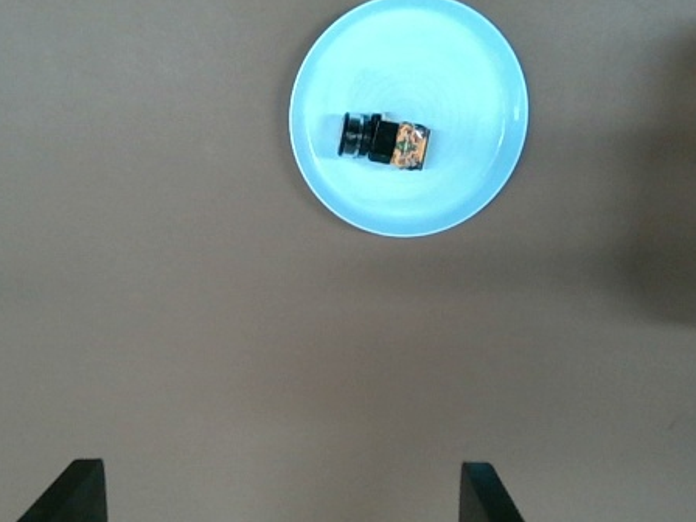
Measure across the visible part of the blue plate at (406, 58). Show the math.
Real size ≈ 18.6 cm
Opposite edges: (289, 115), (527, 115)
Size in pixels = 527 - 289 = 238 px
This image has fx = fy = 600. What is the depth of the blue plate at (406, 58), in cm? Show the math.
Distance from the camera = focal length × real size / size in pixels = 600 × 18.6 / 238 = 46.9 cm
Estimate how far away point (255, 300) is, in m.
0.53
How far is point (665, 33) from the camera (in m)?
0.47
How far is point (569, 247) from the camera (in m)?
0.52
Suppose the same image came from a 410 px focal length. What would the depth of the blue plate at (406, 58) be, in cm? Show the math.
Distance from the camera = focal length × real size / size in pixels = 410 × 18.6 / 238 = 32.0 cm
